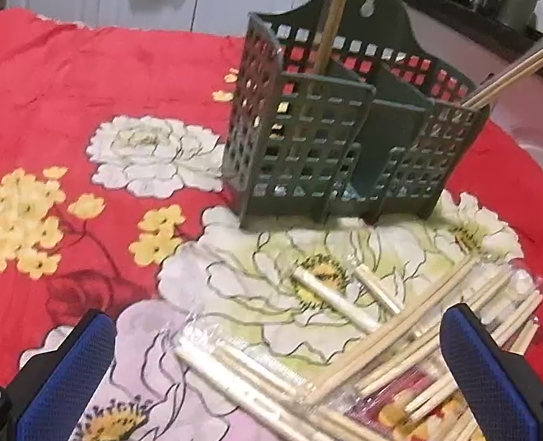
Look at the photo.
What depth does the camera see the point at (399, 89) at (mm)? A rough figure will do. Maybe 267 mm.
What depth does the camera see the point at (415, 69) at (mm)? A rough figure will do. Maybe 304 mm.
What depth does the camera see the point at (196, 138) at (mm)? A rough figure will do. Maybe 321 mm.
